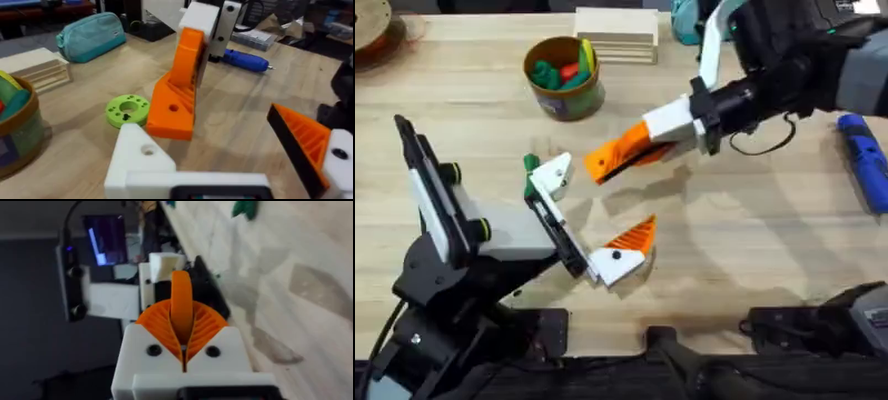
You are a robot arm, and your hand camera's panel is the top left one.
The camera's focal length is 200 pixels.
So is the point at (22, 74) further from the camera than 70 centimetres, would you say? No.
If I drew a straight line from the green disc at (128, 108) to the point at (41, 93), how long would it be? 19.6 centimetres.
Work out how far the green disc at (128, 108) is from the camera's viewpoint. 42.3 centimetres.
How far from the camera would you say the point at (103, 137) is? 36.0 centimetres.
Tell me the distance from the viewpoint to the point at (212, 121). 42.5 centimetres.
